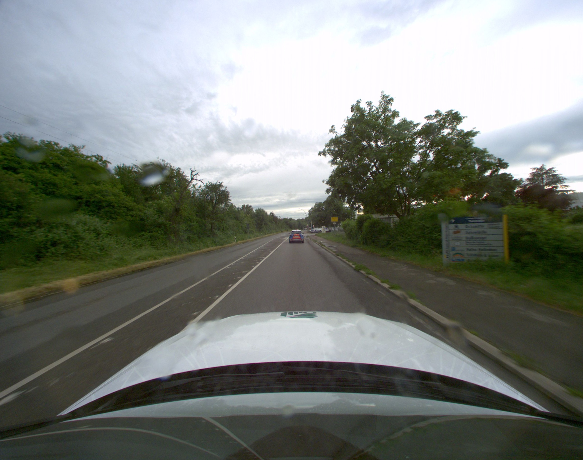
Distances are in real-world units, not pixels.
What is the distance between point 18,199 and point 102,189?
21.9 feet

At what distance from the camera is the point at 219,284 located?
6.32 meters

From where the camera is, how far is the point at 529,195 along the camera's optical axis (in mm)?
35139

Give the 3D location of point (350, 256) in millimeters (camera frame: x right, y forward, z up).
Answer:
(2889, 11493, -1460)

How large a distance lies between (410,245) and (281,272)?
709 centimetres

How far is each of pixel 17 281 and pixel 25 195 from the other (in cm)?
507

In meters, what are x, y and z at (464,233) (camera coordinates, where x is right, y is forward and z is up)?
(5.19, 6.71, -0.15)

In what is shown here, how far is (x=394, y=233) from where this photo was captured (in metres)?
12.9

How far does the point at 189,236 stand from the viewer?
76.2 ft

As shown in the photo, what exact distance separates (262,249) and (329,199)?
3904 cm

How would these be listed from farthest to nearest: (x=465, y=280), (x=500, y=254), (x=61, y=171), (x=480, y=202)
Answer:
(x=480, y=202) → (x=61, y=171) → (x=500, y=254) → (x=465, y=280)

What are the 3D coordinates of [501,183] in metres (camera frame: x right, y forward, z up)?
(30.07, 31.93, 6.48)

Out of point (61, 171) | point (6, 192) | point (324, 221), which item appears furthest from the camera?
point (324, 221)

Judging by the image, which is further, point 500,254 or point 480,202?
point 480,202

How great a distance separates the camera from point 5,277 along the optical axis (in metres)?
7.51

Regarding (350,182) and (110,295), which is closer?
(110,295)

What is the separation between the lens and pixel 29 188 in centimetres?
943

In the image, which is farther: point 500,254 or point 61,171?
point 61,171

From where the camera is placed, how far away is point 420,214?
1023cm

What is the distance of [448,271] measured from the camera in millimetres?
6337

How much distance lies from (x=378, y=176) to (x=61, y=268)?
15371 mm

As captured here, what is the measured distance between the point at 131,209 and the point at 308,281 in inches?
676

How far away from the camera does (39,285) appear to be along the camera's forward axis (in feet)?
25.0
